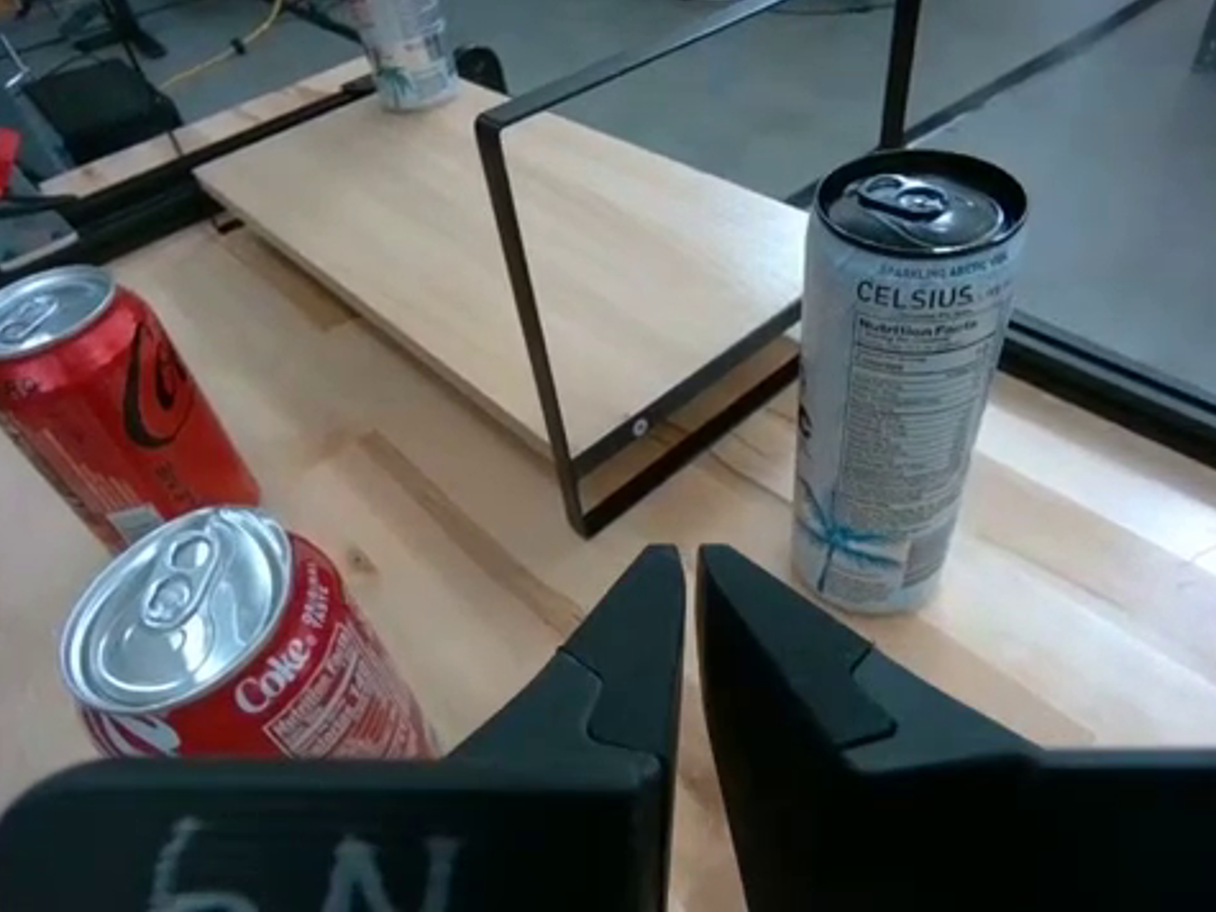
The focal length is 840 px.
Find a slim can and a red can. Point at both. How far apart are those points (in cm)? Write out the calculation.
Slim can: at (920, 208), depth ~ 21.5 cm
Red can: at (83, 388), depth ~ 28.8 cm
Gap across the image ~ 26.8 cm
Depth gap = 28.8 - 21.5 = 7.3 cm
Distance = sqrt(gap across the image**2 + depth gap**2) = sqrt(26.8**2 + 7.3**2) = 27.8 cm
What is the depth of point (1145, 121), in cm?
219.5
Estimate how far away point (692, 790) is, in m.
0.271
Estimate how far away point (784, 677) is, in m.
0.069
